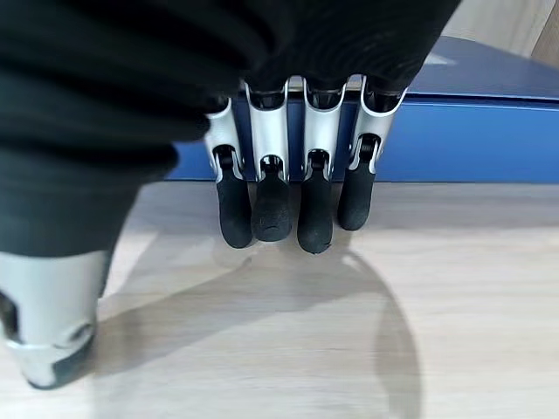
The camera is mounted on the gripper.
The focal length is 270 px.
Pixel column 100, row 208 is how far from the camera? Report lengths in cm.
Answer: 6.2 cm
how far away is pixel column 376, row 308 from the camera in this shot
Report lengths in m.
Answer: 0.107 m
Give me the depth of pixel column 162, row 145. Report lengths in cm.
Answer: 6.4 cm
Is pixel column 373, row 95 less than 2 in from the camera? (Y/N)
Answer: N
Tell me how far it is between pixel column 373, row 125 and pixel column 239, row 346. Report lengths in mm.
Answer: 100 mm
